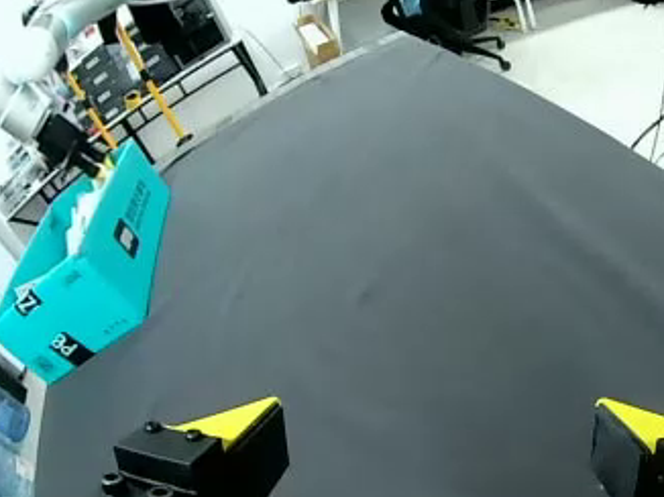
Depth of the spot at x=392, y=74 from the viewer?
1) 448 millimetres
2) 232 millimetres
3) 864 millimetres
4) 1667 millimetres
-> 3
Between the spot at x=463, y=426 and the spot at x=253, y=3, which is at greater depth?
1) the spot at x=463, y=426
2) the spot at x=253, y=3
-> 2
Please tell me the depth of the spot at x=487, y=312 as seen from the camera.
1) 1726 millimetres
2) 364 millimetres
3) 3757 millimetres
4) 793 millimetres
-> 2
How far is the spot at x=638, y=113 to the spot at x=463, y=426?
1) 1092 millimetres
2) 3529 millimetres
3) 1963 millimetres
-> 3
